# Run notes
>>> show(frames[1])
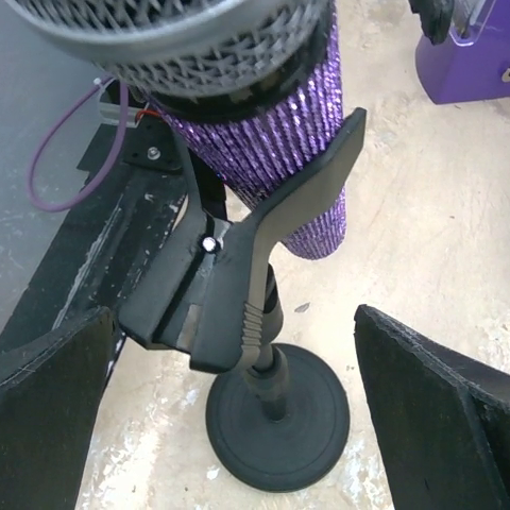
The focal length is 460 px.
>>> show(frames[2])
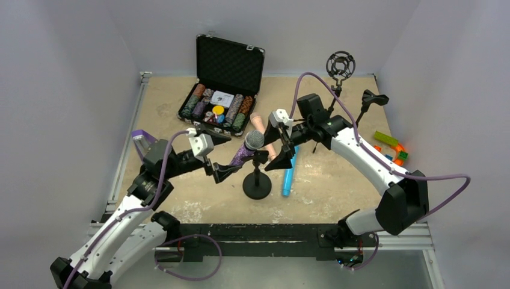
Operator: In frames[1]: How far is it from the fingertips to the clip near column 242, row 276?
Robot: The clip near column 242, row 276 is 1.5 inches away.
